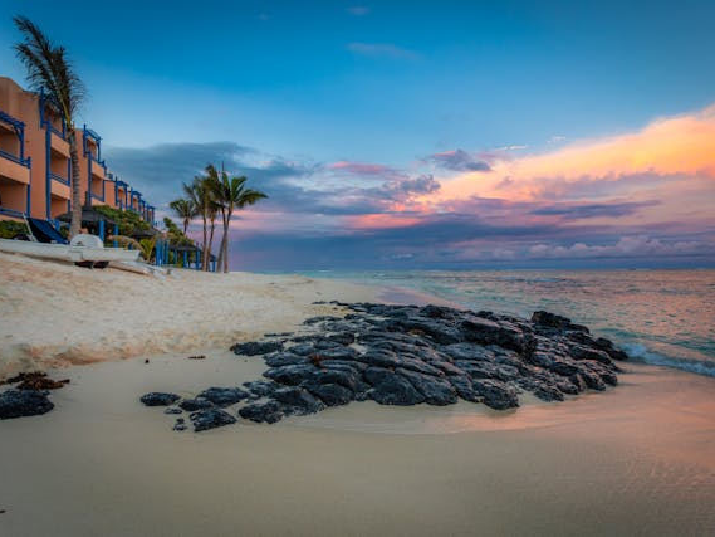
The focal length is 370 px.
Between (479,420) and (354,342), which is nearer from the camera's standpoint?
(479,420)

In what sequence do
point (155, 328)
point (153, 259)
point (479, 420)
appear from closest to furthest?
point (479, 420) → point (155, 328) → point (153, 259)

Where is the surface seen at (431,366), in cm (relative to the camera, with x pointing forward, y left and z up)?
(660, -134, -176)

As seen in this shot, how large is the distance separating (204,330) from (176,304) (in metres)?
3.50

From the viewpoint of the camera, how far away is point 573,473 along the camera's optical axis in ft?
11.7

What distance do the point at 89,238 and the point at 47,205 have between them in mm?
13078

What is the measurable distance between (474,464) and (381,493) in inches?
44.8

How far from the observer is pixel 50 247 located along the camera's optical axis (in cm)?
1581

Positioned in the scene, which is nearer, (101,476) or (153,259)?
(101,476)

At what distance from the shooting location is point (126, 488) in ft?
10.2

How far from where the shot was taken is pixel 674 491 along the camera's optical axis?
3.30 metres

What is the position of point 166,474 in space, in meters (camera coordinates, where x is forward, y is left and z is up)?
(3.32, 1.65, -1.79)

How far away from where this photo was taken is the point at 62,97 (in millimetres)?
18732

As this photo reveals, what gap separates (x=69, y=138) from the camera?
61.4 ft

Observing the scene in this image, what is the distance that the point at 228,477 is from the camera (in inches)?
130

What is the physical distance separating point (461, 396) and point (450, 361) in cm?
152

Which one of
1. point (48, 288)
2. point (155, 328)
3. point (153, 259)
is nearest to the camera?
point (155, 328)

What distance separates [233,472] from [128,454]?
3.63ft

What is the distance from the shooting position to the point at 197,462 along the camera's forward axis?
3.56 metres

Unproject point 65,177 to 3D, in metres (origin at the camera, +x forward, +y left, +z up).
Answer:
(31.29, 23.48, 7.29)

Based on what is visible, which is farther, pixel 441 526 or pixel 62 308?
pixel 62 308

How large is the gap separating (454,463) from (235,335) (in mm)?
6318

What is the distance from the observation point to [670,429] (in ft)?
16.5
